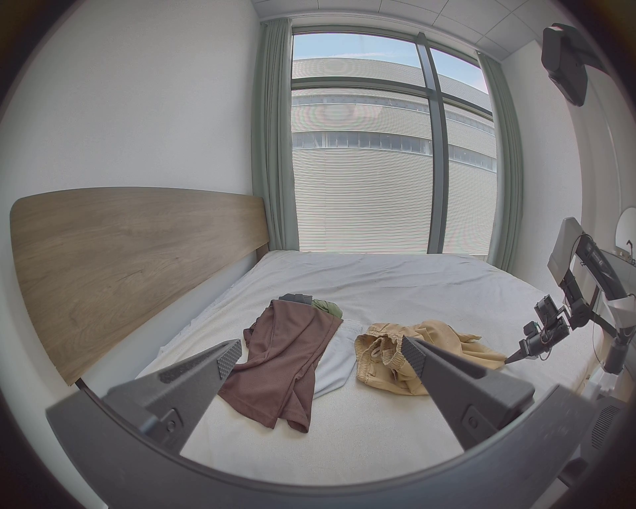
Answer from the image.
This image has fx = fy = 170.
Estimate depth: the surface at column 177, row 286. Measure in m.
0.505 meters
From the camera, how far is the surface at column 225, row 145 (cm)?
88.0 centimeters
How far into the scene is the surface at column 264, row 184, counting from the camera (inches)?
52.7 inches
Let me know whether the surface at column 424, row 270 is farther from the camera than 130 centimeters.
No
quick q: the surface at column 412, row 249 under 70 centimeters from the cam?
No
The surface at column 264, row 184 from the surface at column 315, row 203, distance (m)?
0.477 meters
